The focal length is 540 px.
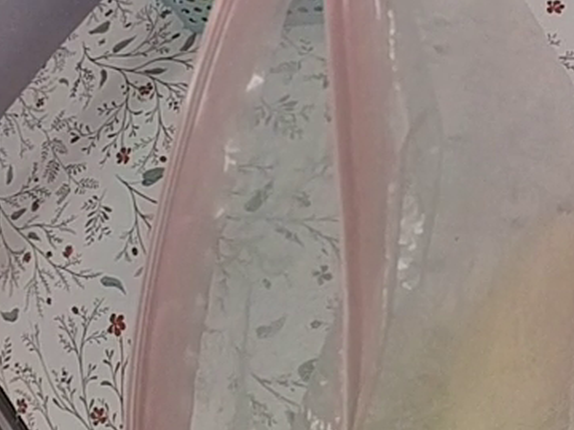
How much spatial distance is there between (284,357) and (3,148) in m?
0.430

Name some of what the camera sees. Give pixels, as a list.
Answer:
- clear plastic bag (458,206)

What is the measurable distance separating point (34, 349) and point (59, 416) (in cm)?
7.1

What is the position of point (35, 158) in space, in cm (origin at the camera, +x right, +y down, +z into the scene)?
(-27.7, -5.9, 55.5)

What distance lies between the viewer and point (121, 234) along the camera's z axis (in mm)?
464

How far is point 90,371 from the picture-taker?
1.381 ft

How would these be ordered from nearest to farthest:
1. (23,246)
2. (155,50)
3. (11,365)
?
(11,365) → (23,246) → (155,50)

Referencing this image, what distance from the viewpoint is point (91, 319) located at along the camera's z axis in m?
0.441

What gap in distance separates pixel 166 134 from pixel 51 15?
0.316 meters

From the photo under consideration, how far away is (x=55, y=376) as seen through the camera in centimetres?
43.3

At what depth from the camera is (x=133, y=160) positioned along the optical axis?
0.495m

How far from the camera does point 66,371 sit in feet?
1.411

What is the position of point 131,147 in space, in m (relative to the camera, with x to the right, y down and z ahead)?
(-0.149, -0.063, 0.503)

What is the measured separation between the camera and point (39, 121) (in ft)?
1.896

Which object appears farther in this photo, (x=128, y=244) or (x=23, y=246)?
(x=23, y=246)

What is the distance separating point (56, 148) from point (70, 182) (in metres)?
0.057

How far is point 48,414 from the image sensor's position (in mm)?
419
